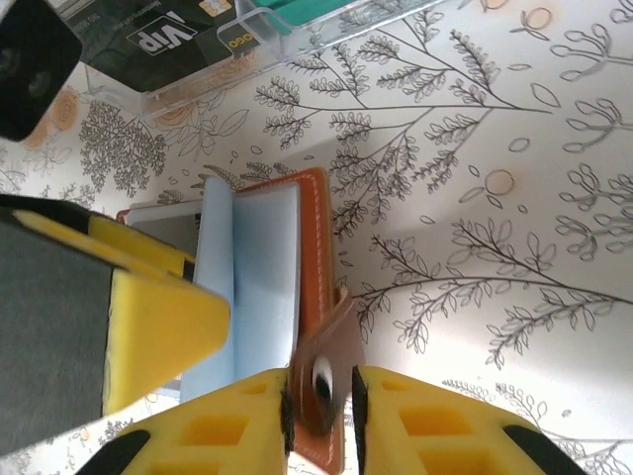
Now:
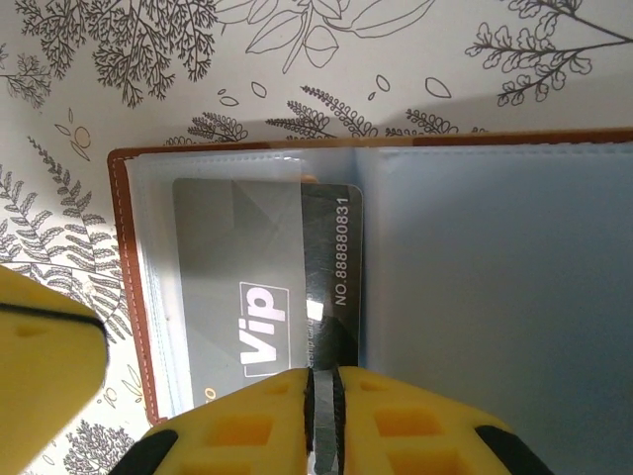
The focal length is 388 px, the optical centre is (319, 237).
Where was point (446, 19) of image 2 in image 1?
[253, 119]
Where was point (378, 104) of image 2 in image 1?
[234, 164]
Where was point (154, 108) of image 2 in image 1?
[141, 195]
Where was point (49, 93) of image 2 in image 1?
[94, 201]
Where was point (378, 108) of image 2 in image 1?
[234, 166]
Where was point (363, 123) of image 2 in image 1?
[230, 175]
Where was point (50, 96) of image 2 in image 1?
[94, 203]
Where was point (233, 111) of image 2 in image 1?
[176, 186]
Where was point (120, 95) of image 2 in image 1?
[126, 193]
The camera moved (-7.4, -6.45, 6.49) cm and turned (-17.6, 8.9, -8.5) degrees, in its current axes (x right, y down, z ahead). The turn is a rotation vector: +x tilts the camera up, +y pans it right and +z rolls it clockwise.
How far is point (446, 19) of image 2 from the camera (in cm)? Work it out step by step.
Match in image 1: (253, 119)
Lens distortion: small
With the camera's turn undone = (253, 119) rotated by (17.6, -8.9, 8.5) degrees = (204, -54)
Shift in x = 204 - 446 = -242 px
Pixels from centre = 204 - 319 = -115 px
Depth = (focal length · move right - pixels from centre · move ahead) / shift = (388 · (-7.4) - (-115) · 6.49) / (-242) = (-2871.2 - (-746.35)) / (-242) = -2124.85 / (-242) = 8.8 cm
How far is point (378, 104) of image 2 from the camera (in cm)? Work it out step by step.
Match in image 1: (234, 164)
Lens distortion: small
With the camera's turn undone = (234, 164) rotated by (17.6, -8.9, 8.5) degrees = (177, 1)
Shift in x = 177 - 378 = -201 px
Pixels from centre = 177 - 319 = -142 px
Depth = (focal length · move right - pixels from centre · move ahead) / shift = (388 · (-7.4) - (-142) · 6.49) / (-201) = (-2871.2 - (-921.58)) / (-201) = -1949.62 / (-201) = 9.7 cm
